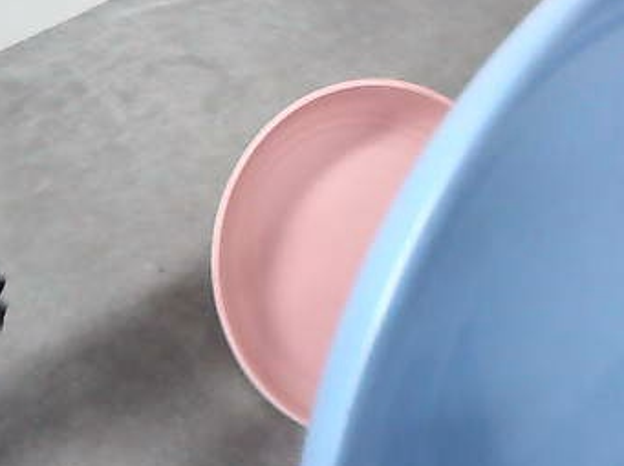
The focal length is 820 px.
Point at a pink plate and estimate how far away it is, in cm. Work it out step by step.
Location: (317, 234)
Opposite edges: (239, 365), (368, 80)
Span in the image = √((368 − 239)² + (365 − 80)²) = 313 px
Physical span ≈ 17.2 cm
Depth = focal length × physical span / span in the image = 820 × 17.2 / 313 = 45.1 cm
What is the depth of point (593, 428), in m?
0.164
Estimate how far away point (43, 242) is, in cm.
61.1
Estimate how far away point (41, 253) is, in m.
0.605
